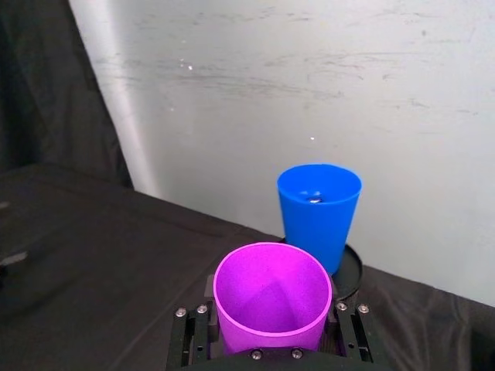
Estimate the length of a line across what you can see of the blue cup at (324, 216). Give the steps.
Physical size ≈ 5.2 cm
Edges: (281, 204), (349, 224)
Size in pixels = √((349 - 281)² + (224 - 204)²) = 71 px
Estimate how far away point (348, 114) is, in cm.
60.3
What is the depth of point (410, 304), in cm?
33.4
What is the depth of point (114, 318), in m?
0.343
